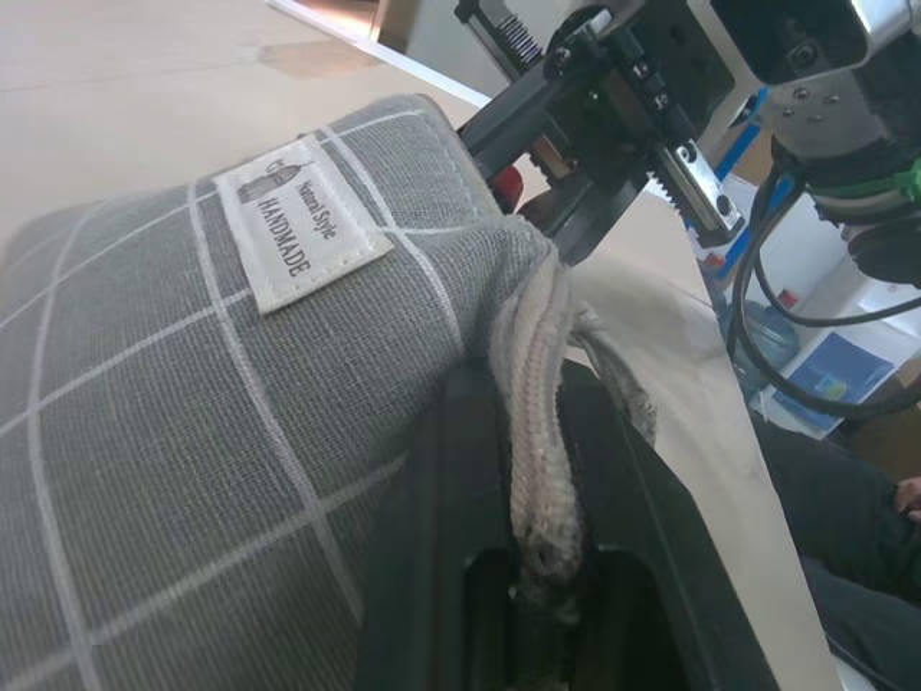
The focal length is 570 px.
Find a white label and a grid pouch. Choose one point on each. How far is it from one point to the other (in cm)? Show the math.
White label: pixel (300, 218), depth ≈ 10.9 cm
Grid pouch: pixel (189, 416), depth ≈ 8.8 cm
Difference in the image plane ≈ 3.8 cm
Depth difference = 10.9 - 8.8 = 2.1 cm
Total distance = sqrt(difference in the image plane^2 + depth difference^2) = sqrt(3.8^2 + 2.1^2) = 4.3 cm
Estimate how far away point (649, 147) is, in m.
0.16
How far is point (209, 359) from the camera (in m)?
0.09
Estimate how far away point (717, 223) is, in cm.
16.1
